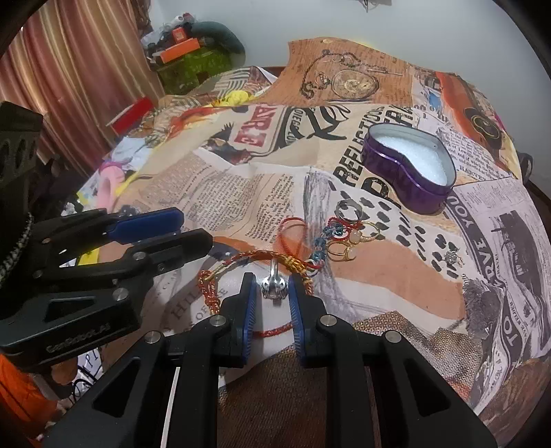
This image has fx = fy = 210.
Query: How far is the surface at (102, 231) from where the picture was taken? Give it in mm. A rough figure will do.
Result: About 114 mm
Query: Say the depth of the green box located at (193, 65). Give it in mm. A rough figure will do.
Result: About 1106 mm
Query: I need to know which is nearer the camera, the surface at (370, 332) or the printed cloth located at (240, 179).
Result: The surface at (370, 332)
Query: Give me the range from the camera to the surface at (99, 133). Give it in mm. A rough figure will do.
Result: About 1119 mm
Query: What is the true 3D distance from the surface at (435, 205) to the surface at (99, 133)? Give it in mm. A rough figure will do.
Result: About 1872 mm
Query: Camera-to-purple heart-shaped tin located at (409, 172) range? Give it in mm. A rough figure will do.
Result: About 146 mm
Query: Is the surface at (158, 321) in excess of 80 mm from the lens? Yes or no?
Result: Yes
Query: distance from camera to the surface at (428, 304)? Give it in mm. A rough figure will do.
Result: About 97 mm
